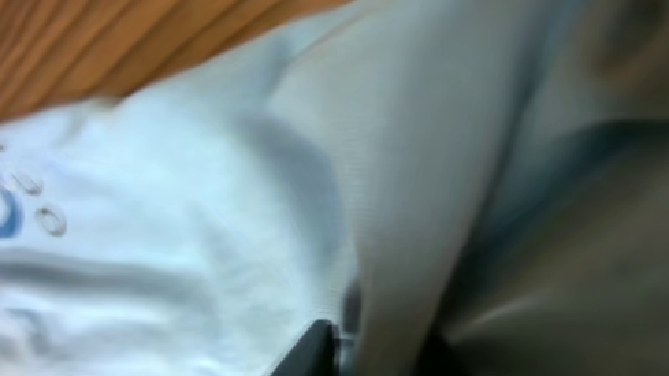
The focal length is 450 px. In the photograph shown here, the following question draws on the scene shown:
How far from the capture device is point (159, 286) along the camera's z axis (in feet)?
0.569

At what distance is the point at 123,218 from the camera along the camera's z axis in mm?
173

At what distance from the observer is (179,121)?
0.137 metres

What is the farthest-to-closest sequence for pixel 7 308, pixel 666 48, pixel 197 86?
pixel 7 308
pixel 197 86
pixel 666 48

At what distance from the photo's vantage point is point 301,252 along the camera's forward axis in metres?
0.129

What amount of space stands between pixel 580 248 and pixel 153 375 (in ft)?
0.582

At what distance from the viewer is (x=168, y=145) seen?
144mm

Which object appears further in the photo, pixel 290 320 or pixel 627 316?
pixel 290 320

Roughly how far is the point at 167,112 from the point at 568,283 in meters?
0.120

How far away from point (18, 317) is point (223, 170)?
17.6 cm

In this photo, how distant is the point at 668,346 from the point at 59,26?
19.7 cm

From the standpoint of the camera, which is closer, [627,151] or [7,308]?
[627,151]

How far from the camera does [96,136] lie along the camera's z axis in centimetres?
16.1

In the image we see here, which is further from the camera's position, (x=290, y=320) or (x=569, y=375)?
(x=290, y=320)

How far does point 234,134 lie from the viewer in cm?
12.8

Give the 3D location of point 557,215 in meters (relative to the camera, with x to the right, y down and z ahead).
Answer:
(0.047, 0.006, 0.090)

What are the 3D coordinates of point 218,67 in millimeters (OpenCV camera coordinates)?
(-32, -34, 126)

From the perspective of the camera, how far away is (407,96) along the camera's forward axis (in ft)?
0.317

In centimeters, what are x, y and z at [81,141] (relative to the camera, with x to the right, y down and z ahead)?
(-9.1, -1.7, 16.6)

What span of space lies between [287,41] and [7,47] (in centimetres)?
12.9

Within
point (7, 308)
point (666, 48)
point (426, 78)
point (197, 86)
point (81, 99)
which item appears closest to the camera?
point (666, 48)

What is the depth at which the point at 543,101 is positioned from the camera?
0.272 feet
